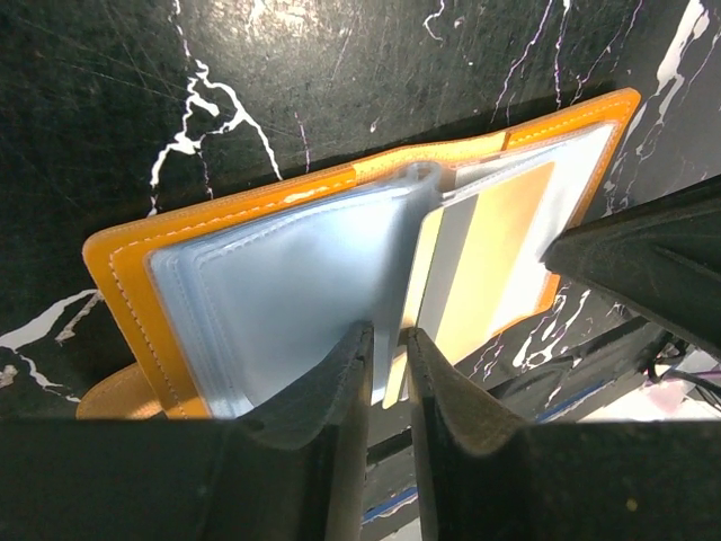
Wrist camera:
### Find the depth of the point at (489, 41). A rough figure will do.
~11 cm

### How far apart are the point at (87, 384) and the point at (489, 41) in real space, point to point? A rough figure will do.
~13 cm

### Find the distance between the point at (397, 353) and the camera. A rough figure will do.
~16 cm

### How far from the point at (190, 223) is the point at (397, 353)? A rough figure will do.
~8 cm

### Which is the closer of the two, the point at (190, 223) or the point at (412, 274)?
the point at (190, 223)

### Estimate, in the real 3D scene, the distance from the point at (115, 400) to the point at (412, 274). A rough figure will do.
~8 cm

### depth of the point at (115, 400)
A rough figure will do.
~12 cm

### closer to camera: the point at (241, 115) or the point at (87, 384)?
the point at (241, 115)

